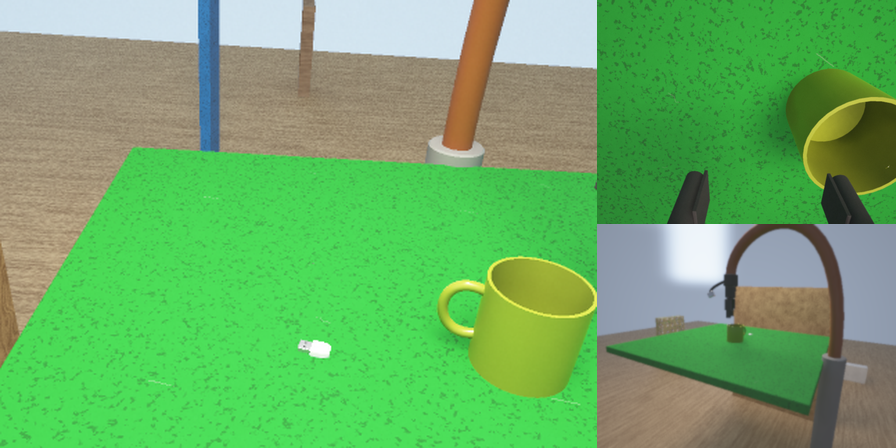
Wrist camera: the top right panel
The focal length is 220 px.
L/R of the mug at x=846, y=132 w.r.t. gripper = right
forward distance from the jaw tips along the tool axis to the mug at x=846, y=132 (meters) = 0.137
